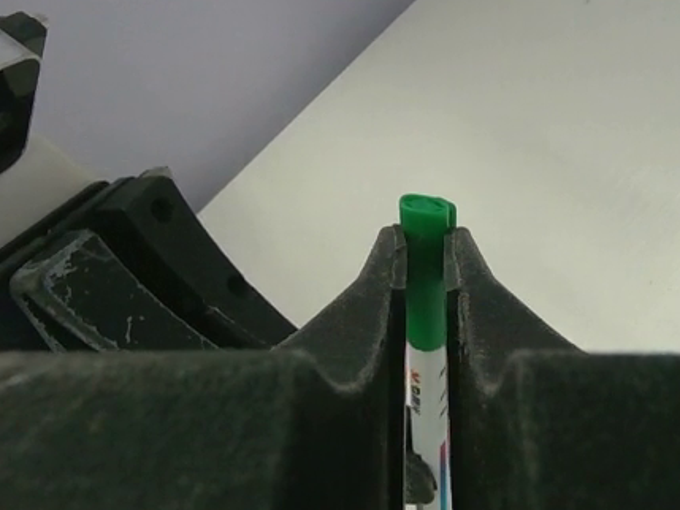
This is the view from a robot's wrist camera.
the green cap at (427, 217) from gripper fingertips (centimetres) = 0.9
